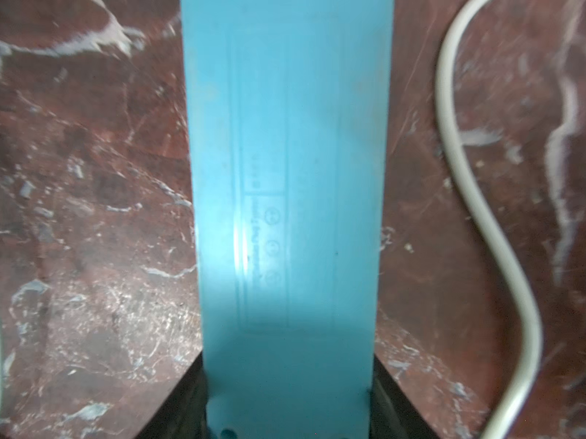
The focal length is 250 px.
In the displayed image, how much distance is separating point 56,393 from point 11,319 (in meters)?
0.040

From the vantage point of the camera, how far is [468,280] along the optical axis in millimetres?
147

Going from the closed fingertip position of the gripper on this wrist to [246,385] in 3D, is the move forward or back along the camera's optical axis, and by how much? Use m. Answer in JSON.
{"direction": "back", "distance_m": 0.025}

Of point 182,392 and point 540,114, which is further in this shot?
point 540,114

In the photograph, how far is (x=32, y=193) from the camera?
11.0 centimetres

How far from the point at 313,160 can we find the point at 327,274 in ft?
0.092

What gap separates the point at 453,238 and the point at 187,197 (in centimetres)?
14.7

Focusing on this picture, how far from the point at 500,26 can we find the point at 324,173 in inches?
6.28

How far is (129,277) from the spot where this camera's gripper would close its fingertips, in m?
0.085

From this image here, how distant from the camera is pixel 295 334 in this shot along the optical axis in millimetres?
68

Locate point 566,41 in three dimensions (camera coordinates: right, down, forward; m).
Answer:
(0.158, -0.096, 0.146)

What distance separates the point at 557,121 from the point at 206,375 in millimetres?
218

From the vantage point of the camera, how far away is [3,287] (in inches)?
4.38

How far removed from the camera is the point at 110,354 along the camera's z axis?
120mm

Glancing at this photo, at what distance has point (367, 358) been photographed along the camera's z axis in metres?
0.070

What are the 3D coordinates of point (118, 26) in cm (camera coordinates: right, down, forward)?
(-8.2, -8.4, 11.1)

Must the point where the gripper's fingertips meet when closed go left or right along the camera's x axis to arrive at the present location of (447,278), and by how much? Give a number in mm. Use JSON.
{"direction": "right", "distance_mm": 90}

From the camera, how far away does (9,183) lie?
0.109 metres

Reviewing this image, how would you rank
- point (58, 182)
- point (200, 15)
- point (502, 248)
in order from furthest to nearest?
point (502, 248) > point (58, 182) > point (200, 15)

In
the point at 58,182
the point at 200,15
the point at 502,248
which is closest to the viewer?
the point at 200,15

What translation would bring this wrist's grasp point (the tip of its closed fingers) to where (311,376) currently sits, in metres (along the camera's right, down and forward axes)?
(0.008, -0.008, -0.025)

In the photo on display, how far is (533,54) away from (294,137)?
0.173m

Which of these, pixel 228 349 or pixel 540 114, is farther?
pixel 540 114

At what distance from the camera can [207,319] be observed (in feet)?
0.227

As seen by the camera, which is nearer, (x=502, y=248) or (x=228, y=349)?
(x=228, y=349)

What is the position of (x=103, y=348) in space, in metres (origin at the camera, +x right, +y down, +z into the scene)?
(-0.094, 0.059, 0.120)

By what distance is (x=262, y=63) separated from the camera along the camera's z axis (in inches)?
2.35
